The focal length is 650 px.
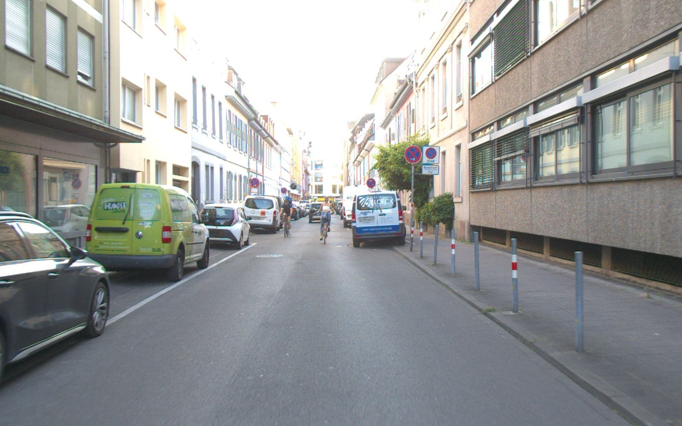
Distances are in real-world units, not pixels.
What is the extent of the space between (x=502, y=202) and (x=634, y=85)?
8314 mm

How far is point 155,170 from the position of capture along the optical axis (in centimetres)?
2408

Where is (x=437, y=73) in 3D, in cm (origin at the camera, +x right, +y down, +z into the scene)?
(439, -606, 2949)

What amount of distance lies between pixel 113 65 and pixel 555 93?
12.7m

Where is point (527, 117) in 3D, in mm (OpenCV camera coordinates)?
(4551, -2213, 15730)

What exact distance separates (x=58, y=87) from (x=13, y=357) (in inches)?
469

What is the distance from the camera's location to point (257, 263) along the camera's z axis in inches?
632

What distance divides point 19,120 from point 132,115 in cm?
796

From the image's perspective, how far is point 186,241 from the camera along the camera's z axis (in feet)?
43.3

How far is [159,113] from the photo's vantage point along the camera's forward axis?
2467 centimetres

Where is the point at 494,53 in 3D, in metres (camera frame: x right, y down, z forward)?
(4.54, -4.51, 19.11)

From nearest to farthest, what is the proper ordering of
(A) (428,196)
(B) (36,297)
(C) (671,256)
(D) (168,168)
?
1. (B) (36,297)
2. (C) (671,256)
3. (D) (168,168)
4. (A) (428,196)

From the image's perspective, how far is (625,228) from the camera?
10.8 meters

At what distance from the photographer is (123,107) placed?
796 inches

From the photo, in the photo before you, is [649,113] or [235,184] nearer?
[649,113]

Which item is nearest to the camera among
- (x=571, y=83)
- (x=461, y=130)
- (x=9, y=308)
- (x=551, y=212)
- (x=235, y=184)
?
(x=9, y=308)

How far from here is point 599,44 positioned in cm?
1165

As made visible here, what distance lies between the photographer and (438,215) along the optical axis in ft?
85.7

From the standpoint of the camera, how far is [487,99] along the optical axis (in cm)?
2008

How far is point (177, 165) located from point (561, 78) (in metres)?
19.0

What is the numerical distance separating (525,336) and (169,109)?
70.1ft

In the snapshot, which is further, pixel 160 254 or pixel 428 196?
pixel 428 196
